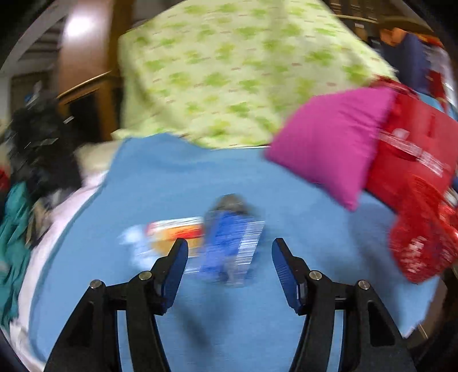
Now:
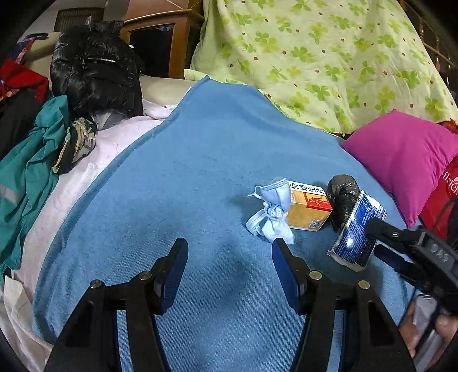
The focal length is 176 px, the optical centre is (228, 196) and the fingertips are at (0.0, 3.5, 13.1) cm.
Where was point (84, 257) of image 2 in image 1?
[58, 302]
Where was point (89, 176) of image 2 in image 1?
[50, 246]
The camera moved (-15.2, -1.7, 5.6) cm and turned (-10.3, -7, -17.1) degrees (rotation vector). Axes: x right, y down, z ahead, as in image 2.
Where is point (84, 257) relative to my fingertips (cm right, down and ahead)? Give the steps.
In image 1: (58, 302)
Lens distortion: too large to triangulate
Depth by eye ≈ 14.3 cm
Right of the camera ≈ -16.7 cm
Down from the camera ≈ 7.1 cm
From the fingertips = (right, down, depth) - fingertips = (-16.7, 7.1, 14.3) - (0.0, 3.5, 13.1) = (-16.7, 3.6, 1.2) cm
Between the fingers? no
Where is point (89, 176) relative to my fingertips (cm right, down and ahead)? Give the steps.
In image 1: (50, 246)
Lens distortion: too large to triangulate
Depth by eye ≈ 23.2 cm
Right of the camera ≈ -24.0 cm
Down from the camera ≈ -3.4 cm
From the fingertips = (right, down, depth) - fingertips = (-24.0, -3.4, 23.2) - (0.0, 3.5, 13.1) = (-24.0, -6.9, 10.1) cm
Between the fingers? no
